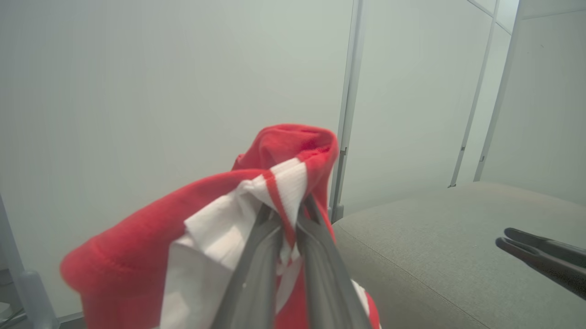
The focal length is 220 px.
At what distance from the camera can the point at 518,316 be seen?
34.3cm

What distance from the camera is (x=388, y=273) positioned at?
49.0cm

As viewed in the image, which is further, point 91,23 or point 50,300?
point 50,300

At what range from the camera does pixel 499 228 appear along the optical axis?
584mm

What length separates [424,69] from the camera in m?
1.040

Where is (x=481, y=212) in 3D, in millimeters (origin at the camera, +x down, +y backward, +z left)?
(122, -689, -595)

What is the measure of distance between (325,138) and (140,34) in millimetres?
629

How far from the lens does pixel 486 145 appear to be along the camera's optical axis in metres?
1.323

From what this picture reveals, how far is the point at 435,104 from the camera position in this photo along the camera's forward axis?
117.1 cm

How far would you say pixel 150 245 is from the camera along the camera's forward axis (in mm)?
83

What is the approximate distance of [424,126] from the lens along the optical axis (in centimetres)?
117.9

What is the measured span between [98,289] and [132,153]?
1.915 ft

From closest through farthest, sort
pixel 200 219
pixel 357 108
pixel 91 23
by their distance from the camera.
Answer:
pixel 200 219 < pixel 91 23 < pixel 357 108

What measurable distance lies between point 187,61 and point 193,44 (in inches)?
1.78

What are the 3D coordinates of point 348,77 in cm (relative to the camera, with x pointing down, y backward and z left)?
(-36.6, -84.1, -20.7)

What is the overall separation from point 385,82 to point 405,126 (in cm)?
27.9

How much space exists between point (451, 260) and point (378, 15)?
853mm

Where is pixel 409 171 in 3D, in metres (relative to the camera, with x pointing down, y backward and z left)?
(-0.018, -1.238, -0.643)

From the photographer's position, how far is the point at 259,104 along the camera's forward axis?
0.696m

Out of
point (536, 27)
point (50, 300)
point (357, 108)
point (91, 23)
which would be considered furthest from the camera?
point (536, 27)

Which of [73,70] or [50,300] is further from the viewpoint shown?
[50,300]

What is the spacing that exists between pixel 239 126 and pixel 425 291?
2.037ft
